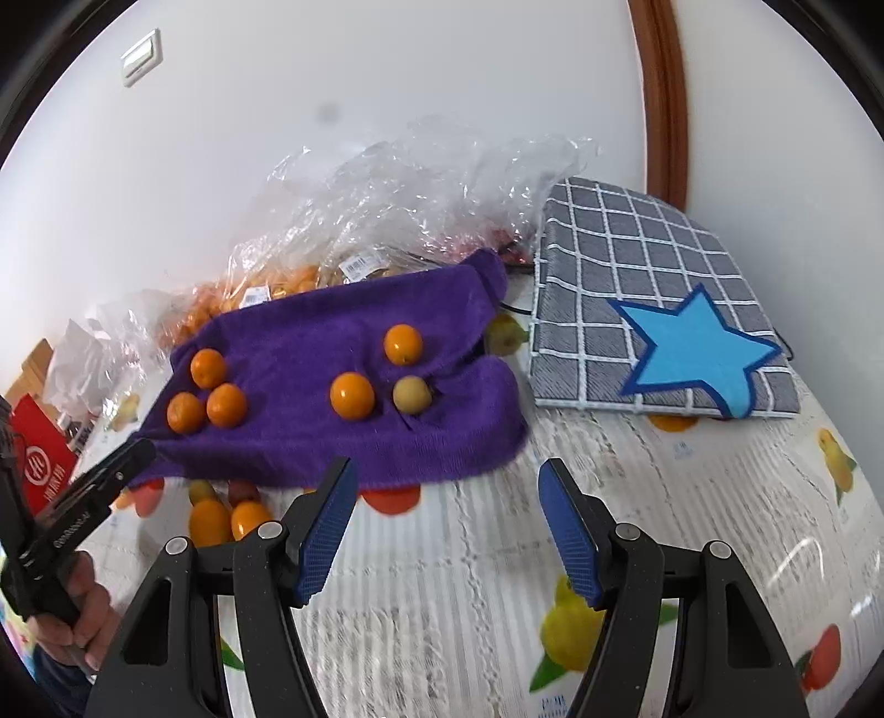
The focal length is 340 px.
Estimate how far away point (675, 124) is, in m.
0.33
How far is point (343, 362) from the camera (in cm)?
29.6
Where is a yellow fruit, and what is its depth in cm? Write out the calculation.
Pixel: (412, 397)
Opposite edges: (402, 378), (419, 412)
Size in the image = √((419 - 402)² + (412 - 378)²) = 38 px
True size ≈ 2.7 cm
Depth = focal length × true size / size in the image = 340 × 2.7 / 38 = 24.2 cm
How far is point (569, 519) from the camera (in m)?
0.08
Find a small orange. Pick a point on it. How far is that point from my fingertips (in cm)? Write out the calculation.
Where the fingertips would meet: at (450, 469), depth ≈ 12.9 cm
Small orange: at (351, 395), depth ≈ 23.0 cm
Forward = object depth - fingertip depth = 23.0 - 12.9 = 10.1 cm
Right of the fingertips ≈ -6.8 cm
Down from the fingertips ≈ -2.3 cm
Total distance = √(forward² + right² + down²) = √(10.1² + (-6.8)² + (-2.3)²) = 12.4 cm
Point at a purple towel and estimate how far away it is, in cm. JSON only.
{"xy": [283, 350], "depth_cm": 33.2}
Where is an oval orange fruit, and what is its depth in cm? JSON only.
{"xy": [225, 407], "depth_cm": 24.6}
